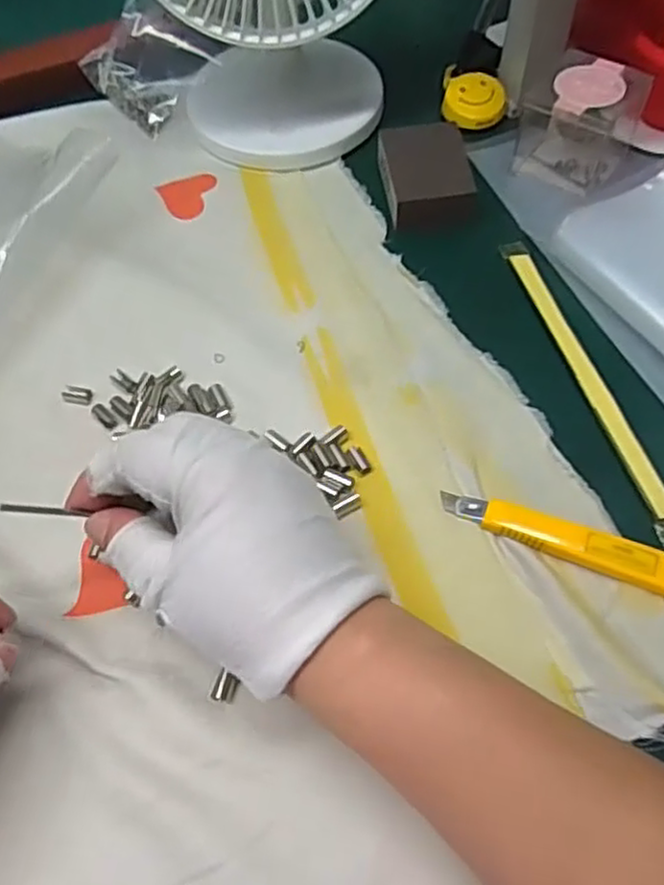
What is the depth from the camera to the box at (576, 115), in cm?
43.5
